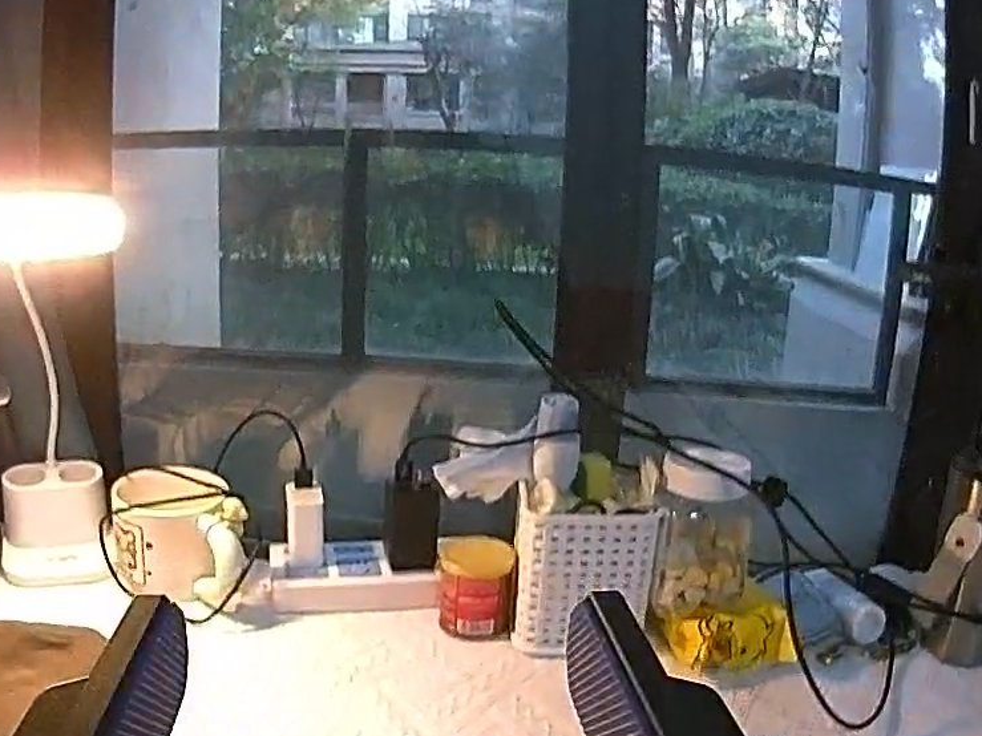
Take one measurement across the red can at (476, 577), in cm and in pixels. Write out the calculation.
Physical size ~ 7.5 cm
Edge pixels: (476, 537), (476, 638)
Size in pixels = 638 - 537 = 101 px
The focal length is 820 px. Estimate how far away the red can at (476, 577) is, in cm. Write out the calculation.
Distance from the camera = focal length * physical size / size in pixels = 820 * 7.5 / 101 = 60.9 cm
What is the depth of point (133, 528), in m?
0.601
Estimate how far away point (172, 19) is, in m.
0.647
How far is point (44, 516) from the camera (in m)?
0.646
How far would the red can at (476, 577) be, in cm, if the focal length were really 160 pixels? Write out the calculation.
Distance from the camera = focal length * physical size / size in pixels = 160 * 7.5 / 101 = 11.9 cm
